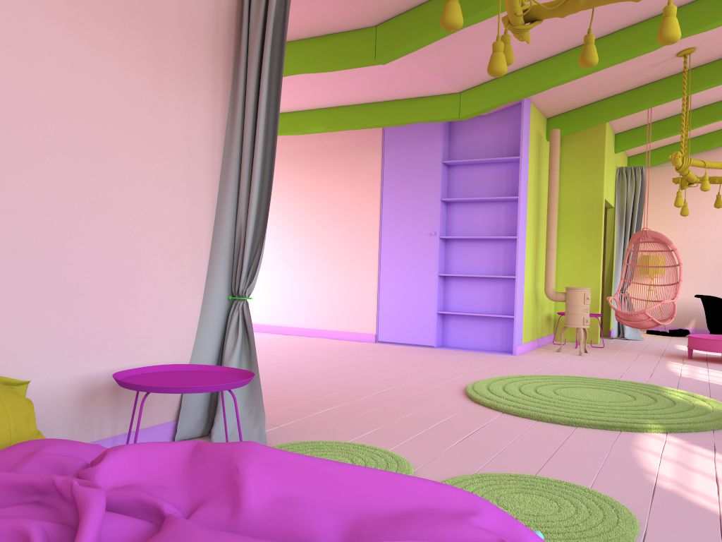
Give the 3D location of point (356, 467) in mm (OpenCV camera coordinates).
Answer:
(-11, 443, 1464)

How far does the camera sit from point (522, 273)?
7524 mm

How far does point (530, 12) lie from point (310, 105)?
434 cm

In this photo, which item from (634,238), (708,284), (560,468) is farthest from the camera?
(708,284)

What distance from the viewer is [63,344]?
271cm

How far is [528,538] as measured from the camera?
1423mm

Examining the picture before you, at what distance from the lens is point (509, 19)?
3540 millimetres

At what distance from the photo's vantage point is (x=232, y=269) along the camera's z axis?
3.58 m

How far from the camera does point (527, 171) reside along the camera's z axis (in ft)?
24.8

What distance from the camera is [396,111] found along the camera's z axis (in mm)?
7241

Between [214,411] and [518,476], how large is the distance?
5.48ft

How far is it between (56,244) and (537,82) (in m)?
5.28

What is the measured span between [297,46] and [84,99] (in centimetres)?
304

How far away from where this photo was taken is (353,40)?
17.0ft

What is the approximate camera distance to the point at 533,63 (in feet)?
21.3

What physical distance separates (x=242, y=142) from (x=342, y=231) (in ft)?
16.3

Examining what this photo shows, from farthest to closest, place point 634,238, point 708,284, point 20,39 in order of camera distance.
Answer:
point 708,284
point 634,238
point 20,39

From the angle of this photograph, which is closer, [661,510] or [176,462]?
[176,462]

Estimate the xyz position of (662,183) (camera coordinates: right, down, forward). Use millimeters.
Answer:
(5569, -1755, 11553)

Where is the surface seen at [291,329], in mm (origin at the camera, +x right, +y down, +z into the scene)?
(-984, 732, 8861)

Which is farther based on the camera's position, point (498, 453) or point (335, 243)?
point (335, 243)

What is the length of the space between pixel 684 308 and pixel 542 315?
4386 millimetres

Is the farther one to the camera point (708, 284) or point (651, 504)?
point (708, 284)
